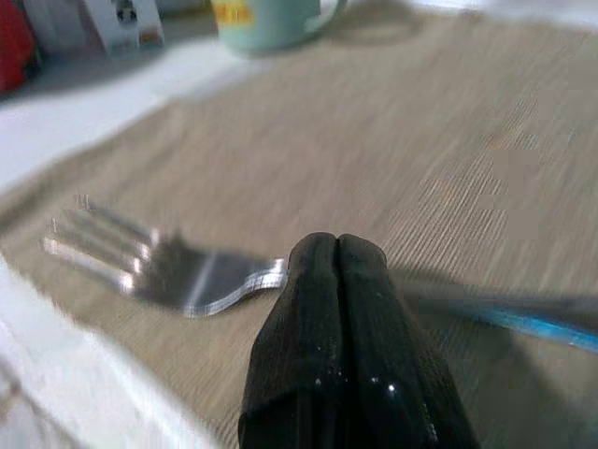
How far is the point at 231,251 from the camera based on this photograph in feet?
0.452

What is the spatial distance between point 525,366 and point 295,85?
19.0cm

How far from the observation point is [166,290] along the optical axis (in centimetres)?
12.8

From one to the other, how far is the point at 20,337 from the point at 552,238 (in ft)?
0.596

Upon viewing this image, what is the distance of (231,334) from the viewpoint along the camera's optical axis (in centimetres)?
11.5

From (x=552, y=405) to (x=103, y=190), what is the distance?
7.15 inches

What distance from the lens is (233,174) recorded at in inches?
6.72

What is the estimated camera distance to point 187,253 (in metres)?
0.139

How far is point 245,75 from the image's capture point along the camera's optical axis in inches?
9.76

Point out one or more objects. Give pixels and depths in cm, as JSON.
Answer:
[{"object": "fork", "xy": [169, 271], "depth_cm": 13.3}]

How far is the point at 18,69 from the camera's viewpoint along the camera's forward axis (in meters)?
0.257

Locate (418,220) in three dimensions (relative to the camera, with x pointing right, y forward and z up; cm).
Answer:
(4.3, 14.2, 0.2)

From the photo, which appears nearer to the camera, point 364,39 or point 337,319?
point 337,319

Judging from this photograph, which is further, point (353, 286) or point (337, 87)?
point (337, 87)

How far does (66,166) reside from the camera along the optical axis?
18.5 centimetres

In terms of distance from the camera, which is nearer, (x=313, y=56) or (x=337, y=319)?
(x=337, y=319)

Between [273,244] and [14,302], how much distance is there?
9.2 cm

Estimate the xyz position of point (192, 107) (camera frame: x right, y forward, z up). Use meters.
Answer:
(-0.066, 0.221, 0.070)
